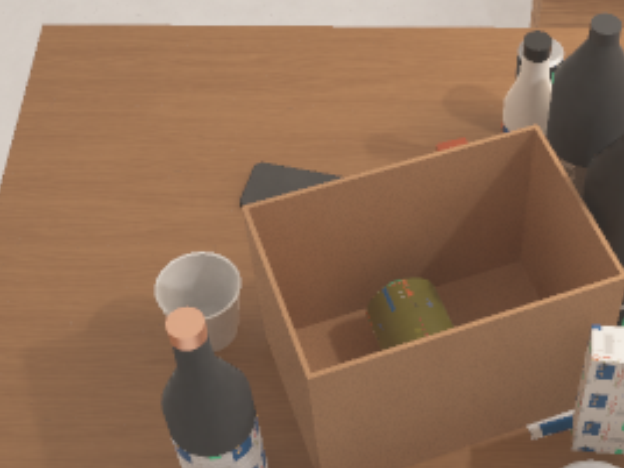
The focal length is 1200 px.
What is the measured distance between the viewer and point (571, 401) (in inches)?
47.12

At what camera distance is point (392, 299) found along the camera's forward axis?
1.221 m

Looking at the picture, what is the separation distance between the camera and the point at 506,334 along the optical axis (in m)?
1.052

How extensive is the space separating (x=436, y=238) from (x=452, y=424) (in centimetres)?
20.7

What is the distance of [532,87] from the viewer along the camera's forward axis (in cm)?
125.6

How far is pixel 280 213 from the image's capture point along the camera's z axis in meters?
1.142

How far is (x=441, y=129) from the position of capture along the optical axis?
4.824 ft

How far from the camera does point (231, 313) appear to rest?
1.245 meters

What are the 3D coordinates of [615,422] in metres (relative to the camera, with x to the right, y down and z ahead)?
(0.294, 0.183, 1.128)

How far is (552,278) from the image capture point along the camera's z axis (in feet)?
4.054

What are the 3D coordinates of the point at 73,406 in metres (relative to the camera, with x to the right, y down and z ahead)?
(-0.241, 0.177, 1.264)

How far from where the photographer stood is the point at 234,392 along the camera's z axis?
1017 mm

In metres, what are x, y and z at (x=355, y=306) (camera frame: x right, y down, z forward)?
(0.048, 0.078, 1.298)
